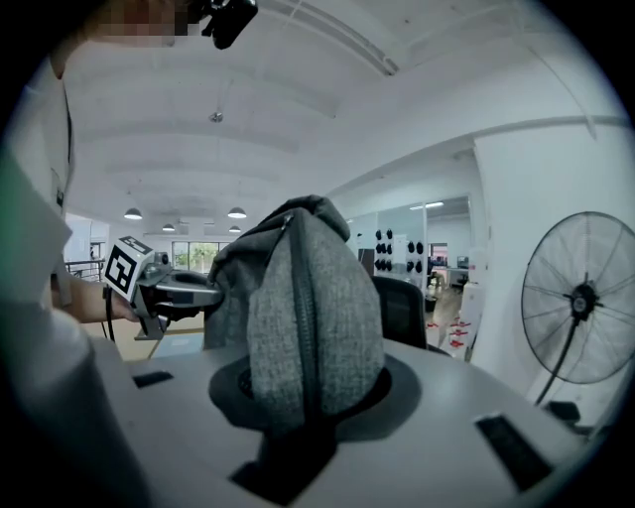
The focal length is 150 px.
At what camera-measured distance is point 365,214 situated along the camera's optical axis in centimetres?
408.2

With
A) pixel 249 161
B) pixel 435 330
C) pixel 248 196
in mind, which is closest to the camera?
pixel 435 330

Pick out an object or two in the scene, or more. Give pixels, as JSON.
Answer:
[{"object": "zipped panel", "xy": [304, 318]}]

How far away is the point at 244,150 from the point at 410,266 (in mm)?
4680

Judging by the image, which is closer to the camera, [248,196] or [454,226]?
[454,226]

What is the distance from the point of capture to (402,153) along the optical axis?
1184 millimetres

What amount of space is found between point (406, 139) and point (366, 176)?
2.045 feet

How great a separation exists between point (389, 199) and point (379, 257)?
1.49m

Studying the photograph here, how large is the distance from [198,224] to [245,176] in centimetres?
443.6

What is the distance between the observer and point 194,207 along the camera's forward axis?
5054 mm

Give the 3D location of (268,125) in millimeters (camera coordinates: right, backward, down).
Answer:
(-983, -2316, -2560)

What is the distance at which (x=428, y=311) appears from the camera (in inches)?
109.36

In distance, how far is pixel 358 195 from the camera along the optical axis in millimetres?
4146

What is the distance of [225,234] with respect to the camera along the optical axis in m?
6.01

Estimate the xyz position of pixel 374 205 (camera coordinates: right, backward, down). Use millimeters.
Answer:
(1514, -3804, -1350)

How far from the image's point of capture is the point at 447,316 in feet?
7.27

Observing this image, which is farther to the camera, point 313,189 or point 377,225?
point 377,225

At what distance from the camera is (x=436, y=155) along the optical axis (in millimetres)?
1027
